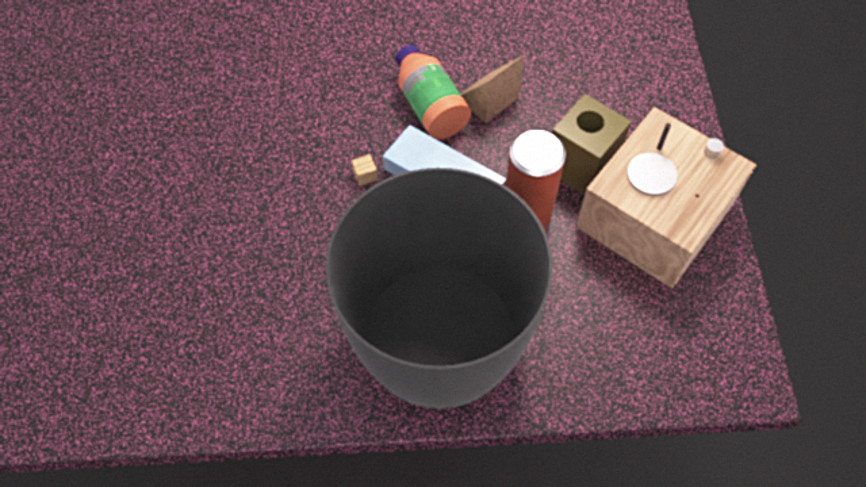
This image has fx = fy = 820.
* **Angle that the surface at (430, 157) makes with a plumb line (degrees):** 90°
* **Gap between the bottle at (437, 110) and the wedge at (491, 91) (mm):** 10 mm
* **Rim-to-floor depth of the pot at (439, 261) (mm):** 158 mm
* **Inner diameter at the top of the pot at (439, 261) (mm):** 186 mm
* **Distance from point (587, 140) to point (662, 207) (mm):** 106 mm
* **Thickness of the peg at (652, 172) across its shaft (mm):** 49 mm
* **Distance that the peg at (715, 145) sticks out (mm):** 13 mm
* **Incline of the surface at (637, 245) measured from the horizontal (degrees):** 90°
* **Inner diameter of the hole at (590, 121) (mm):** 30 mm
